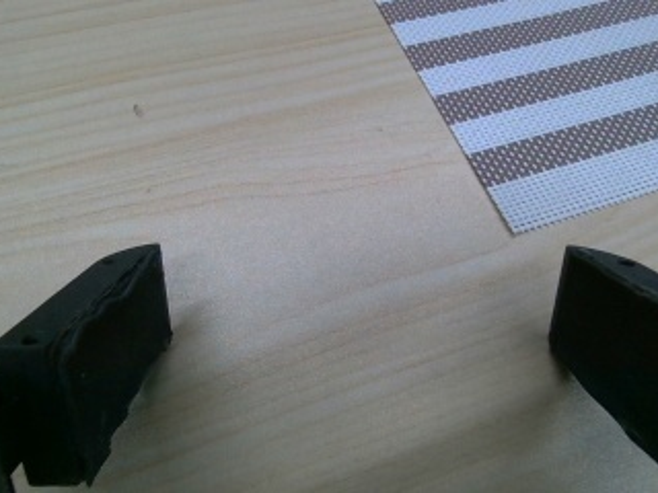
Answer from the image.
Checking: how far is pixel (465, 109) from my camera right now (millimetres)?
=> 131 mm.
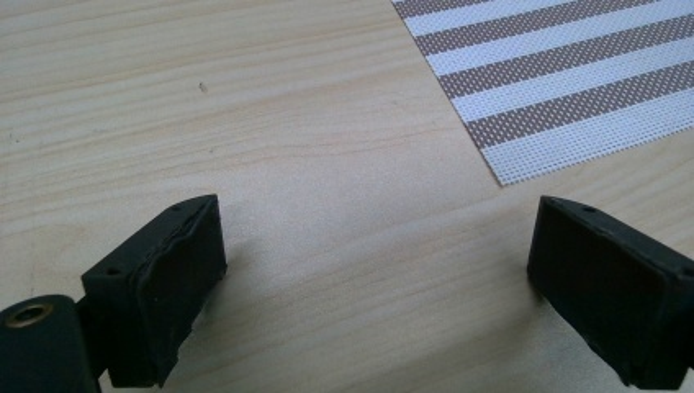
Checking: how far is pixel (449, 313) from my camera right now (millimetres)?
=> 95 mm.
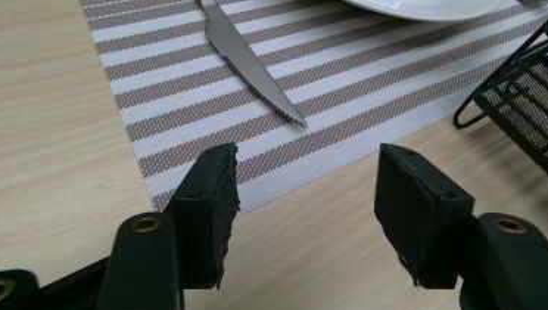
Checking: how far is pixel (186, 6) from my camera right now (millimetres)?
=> 230 mm.
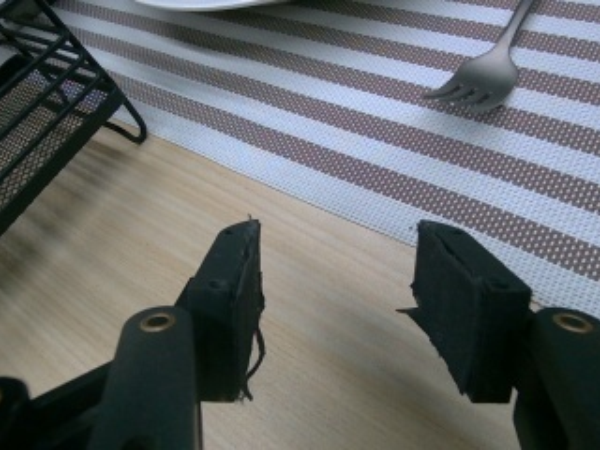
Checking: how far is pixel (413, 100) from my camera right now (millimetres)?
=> 171 mm.
